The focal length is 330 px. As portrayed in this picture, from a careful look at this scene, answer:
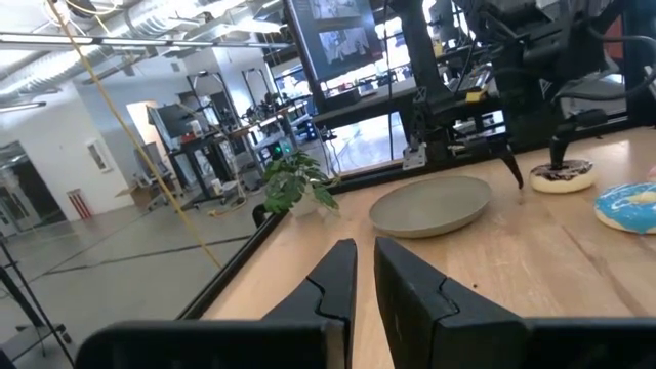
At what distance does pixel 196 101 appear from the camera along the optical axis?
4567 mm

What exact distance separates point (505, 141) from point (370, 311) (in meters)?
0.326

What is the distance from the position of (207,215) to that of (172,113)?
56.35 inches

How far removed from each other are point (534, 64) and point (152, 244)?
386.6 centimetres

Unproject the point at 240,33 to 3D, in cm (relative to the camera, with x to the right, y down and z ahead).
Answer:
(-130.9, -224.1, 478.7)

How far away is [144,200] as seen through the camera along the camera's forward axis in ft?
16.726

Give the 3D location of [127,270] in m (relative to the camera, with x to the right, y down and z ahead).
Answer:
(-1.875, 0.759, 3.040)

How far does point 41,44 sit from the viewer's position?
3.909m

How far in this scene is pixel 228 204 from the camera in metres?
4.020

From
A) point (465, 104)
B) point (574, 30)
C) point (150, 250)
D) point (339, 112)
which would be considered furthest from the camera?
point (150, 250)

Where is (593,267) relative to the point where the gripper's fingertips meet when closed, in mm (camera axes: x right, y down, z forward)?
(252, 60, 217)

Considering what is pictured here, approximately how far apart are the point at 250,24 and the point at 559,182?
509.1cm

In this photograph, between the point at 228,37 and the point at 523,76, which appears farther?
the point at 228,37

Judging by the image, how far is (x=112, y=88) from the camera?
181.11 inches

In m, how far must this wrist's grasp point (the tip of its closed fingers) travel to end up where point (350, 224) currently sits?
0.501

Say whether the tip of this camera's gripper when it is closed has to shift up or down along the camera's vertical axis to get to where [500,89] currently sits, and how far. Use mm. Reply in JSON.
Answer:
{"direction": "up", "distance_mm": 159}

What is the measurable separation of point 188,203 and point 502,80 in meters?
4.396

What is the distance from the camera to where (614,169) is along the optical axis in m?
0.485

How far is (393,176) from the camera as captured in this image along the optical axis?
0.749m

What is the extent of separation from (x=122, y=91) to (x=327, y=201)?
5140mm

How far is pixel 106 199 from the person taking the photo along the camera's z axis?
504.0cm

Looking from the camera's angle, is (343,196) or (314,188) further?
(343,196)

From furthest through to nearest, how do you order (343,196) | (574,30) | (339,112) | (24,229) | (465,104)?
(24,229) > (339,112) > (343,196) > (465,104) > (574,30)

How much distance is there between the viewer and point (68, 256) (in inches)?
148.98

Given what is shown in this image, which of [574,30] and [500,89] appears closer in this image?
[574,30]

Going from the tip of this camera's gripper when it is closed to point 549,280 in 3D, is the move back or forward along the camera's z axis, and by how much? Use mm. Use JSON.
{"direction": "forward", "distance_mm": 220}

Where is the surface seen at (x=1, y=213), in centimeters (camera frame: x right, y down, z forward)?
(-446.7, 35.0, 446.5)
